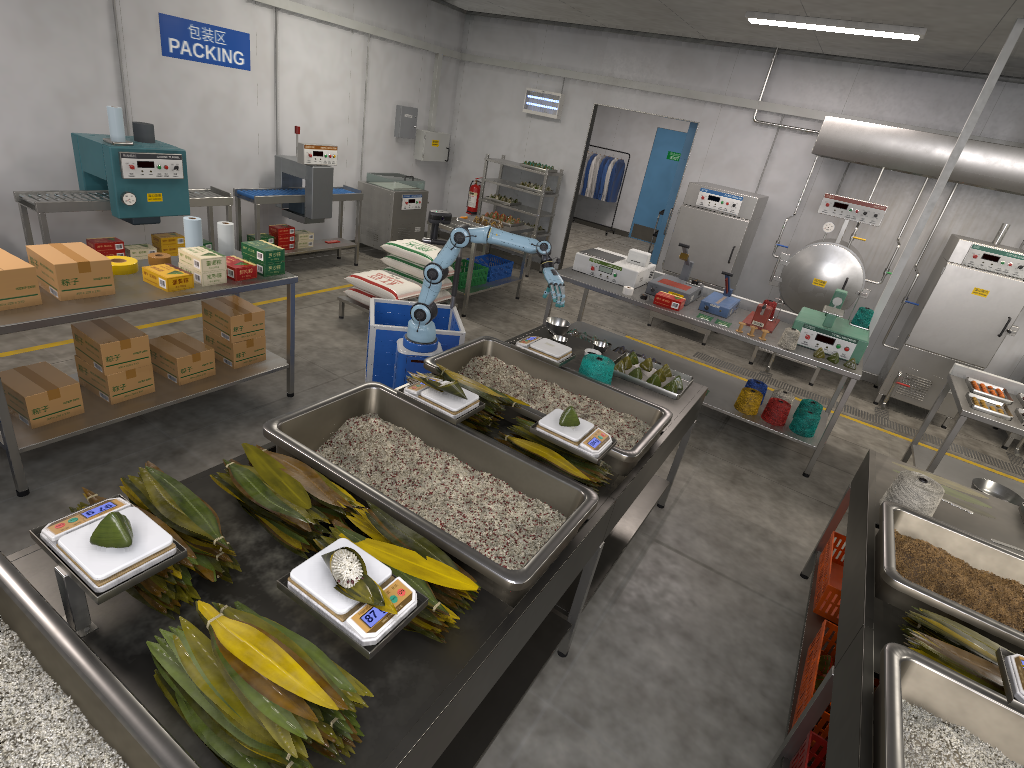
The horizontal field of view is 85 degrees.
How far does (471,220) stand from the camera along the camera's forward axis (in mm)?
5815

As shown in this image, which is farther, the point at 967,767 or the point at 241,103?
the point at 241,103

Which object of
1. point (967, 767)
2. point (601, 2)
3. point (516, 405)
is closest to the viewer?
point (967, 767)

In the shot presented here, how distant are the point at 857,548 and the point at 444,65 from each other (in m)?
7.324

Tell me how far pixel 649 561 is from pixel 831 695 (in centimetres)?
120.0

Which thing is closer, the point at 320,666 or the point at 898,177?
the point at 320,666

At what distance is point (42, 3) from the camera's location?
3836 mm

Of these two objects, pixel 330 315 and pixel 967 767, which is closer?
pixel 967 767

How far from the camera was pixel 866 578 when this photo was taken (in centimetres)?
180.4

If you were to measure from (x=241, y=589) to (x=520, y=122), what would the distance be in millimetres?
7102

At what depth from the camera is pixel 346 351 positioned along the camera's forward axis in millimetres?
4425

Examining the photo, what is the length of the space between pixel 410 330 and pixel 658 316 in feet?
12.789

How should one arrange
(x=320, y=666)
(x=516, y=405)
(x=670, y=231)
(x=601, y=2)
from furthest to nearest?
(x=670, y=231), (x=601, y=2), (x=516, y=405), (x=320, y=666)

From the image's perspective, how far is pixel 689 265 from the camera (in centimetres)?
457.5

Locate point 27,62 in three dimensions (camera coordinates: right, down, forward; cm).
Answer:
(-336.3, -223.1, 388.4)

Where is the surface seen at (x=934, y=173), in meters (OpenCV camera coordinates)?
(3.359, -1.674, 4.449)

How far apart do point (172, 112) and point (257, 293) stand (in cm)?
162.3

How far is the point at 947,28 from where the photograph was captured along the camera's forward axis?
3.763 m

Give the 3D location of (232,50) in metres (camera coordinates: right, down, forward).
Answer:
(-2.488, -2.969, 4.981)

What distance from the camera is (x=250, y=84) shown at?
5232 millimetres

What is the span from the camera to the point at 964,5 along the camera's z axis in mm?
3244

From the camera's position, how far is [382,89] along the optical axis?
21.463ft

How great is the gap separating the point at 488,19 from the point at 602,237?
15.367ft
